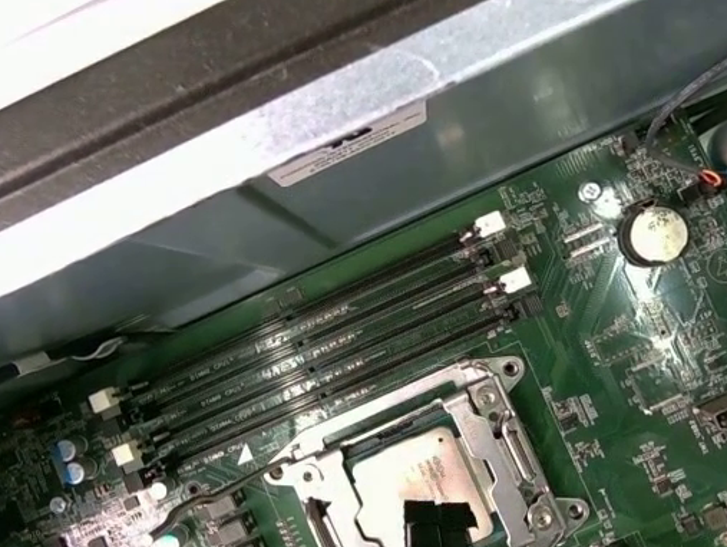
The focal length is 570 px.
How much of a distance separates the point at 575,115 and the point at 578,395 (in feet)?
0.324

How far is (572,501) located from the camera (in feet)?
0.642

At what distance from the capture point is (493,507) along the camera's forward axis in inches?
7.61

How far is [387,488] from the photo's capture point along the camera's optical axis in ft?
0.647

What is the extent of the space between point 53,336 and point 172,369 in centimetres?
5.6

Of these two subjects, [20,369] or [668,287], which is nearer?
[20,369]

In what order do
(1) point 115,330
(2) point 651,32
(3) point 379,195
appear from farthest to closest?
(1) point 115,330 → (3) point 379,195 → (2) point 651,32

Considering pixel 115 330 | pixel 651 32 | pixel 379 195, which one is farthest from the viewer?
pixel 115 330

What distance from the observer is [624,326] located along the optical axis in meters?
0.198

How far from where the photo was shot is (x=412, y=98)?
0.060 meters

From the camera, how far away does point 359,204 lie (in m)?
0.152

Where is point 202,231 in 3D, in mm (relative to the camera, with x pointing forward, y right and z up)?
(119, -33, 8)

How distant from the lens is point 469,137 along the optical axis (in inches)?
5.28

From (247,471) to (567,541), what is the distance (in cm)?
11.9

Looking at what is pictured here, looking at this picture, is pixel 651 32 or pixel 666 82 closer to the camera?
pixel 651 32

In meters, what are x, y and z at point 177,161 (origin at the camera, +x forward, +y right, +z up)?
(0.063, -0.020, 0.012)

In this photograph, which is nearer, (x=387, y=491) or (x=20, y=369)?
(x=20, y=369)

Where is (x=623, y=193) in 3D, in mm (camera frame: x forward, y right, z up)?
(200, 94, 29)

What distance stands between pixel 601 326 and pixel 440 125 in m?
0.119

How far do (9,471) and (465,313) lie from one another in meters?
0.184

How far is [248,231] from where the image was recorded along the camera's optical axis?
0.131 metres

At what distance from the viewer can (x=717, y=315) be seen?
0.194 m

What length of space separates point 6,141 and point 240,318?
0.153 m
